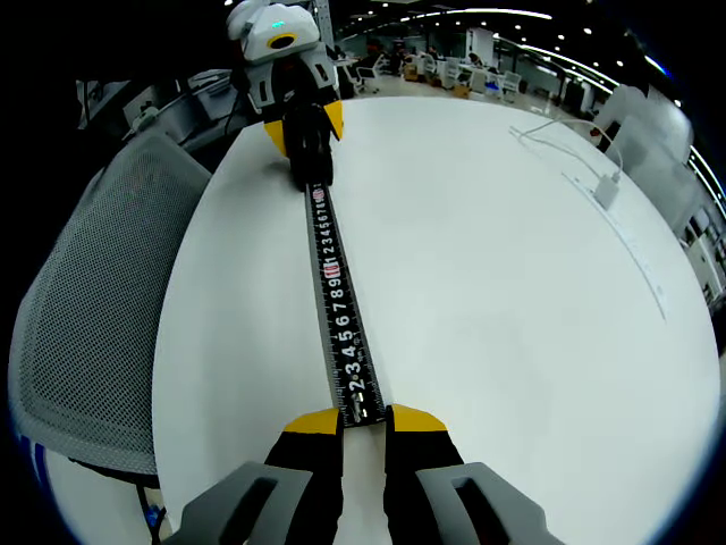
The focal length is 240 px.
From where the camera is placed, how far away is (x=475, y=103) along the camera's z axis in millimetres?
409

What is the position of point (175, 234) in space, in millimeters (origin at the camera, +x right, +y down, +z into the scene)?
(-265, -77, 250)

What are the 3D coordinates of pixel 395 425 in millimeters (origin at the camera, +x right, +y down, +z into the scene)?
(12, 53, 83)

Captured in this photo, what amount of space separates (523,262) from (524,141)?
302 mm

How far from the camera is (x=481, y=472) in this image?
1.82 inches

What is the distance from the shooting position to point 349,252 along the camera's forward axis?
18.2cm

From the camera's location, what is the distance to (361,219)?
0.657 ft

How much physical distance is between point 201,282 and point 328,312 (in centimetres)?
13.0

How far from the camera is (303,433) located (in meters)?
0.075

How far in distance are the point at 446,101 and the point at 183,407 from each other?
681mm

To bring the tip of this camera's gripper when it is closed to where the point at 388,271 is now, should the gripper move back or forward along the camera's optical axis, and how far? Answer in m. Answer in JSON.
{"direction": "forward", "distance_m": 0.044}

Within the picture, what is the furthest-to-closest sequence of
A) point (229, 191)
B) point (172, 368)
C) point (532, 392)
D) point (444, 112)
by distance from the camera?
point (444, 112) > point (229, 191) > point (172, 368) > point (532, 392)

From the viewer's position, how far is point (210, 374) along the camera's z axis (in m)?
0.136

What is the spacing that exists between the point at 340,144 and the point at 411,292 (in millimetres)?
249

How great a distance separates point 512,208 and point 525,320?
0.122 meters

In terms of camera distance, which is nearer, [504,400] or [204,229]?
[504,400]

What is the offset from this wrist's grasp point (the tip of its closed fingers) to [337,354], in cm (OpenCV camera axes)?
(-2.0, -2.4, 0.9)

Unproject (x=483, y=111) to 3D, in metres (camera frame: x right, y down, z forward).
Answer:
(0.257, -0.388, 0.370)

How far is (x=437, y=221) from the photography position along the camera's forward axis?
0.192m

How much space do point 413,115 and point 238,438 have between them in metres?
0.501

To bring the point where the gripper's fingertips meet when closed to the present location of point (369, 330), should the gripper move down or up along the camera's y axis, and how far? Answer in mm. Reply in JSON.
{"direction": "up", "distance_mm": 36}

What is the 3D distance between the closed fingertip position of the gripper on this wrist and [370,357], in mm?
25

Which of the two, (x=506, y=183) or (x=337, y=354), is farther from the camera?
(x=506, y=183)

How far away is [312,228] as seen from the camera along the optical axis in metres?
0.196

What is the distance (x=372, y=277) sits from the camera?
0.168 m

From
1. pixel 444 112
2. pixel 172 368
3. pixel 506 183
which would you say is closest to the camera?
pixel 172 368
